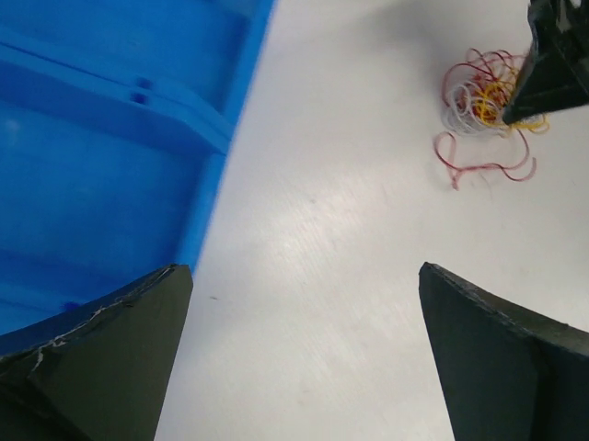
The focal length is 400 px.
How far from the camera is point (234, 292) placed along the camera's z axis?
0.38 m

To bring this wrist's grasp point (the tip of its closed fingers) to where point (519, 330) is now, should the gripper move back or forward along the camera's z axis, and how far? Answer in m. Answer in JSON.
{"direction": "back", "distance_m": 0.066}

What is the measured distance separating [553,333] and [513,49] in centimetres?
47.6

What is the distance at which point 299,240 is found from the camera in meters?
0.39

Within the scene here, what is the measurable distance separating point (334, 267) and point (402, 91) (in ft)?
0.66

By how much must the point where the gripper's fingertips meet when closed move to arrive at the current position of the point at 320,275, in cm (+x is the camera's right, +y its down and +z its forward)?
(2.3, 3.4, 24.4)

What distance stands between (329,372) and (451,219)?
0.21 meters

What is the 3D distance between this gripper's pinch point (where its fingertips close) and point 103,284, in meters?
0.24

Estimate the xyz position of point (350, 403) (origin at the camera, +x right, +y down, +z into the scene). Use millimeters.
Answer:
(56, 183, 392)

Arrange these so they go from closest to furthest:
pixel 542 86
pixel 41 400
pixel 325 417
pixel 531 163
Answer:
1. pixel 41 400
2. pixel 542 86
3. pixel 325 417
4. pixel 531 163

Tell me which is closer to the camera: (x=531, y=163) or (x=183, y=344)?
(x=183, y=344)

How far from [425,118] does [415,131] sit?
0.02 metres

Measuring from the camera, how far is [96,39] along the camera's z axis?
0.36 m

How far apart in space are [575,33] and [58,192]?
43.0 cm

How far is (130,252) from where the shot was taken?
35.9cm

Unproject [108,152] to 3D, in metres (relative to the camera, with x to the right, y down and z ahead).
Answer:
(-0.165, -0.061, 0.358)

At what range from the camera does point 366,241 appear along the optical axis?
1.327 feet

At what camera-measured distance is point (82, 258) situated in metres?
0.35

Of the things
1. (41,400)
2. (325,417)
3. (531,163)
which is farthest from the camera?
(531,163)

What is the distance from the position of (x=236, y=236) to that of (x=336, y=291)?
11.2 centimetres

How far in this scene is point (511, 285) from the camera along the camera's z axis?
0.43 meters

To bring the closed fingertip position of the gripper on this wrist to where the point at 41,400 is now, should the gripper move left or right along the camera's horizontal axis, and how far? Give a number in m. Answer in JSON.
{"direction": "left", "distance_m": 0.047}

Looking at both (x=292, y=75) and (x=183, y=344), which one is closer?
(x=183, y=344)

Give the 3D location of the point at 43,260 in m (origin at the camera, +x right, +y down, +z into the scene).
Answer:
(-0.214, 0.034, 0.344)

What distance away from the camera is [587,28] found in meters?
0.28

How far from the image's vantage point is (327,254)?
396 millimetres

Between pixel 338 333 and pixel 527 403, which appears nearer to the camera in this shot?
pixel 527 403
